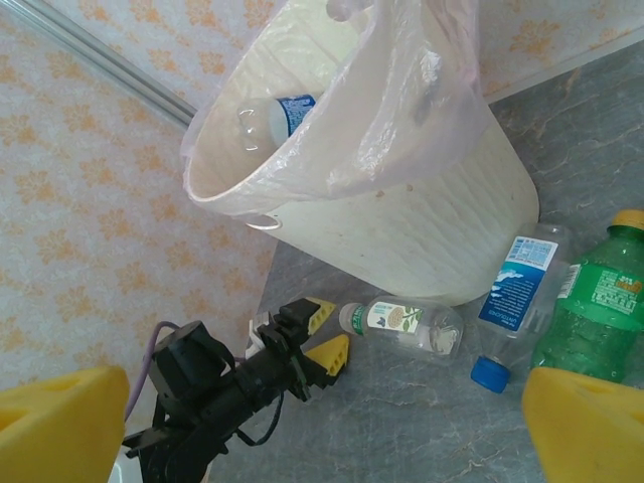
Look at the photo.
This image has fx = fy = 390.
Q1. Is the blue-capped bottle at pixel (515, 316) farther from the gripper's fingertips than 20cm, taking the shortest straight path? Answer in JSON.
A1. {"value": true}

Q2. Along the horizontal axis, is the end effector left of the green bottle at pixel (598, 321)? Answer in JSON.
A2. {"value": true}

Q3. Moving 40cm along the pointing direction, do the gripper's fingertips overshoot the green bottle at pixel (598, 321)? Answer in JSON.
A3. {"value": true}

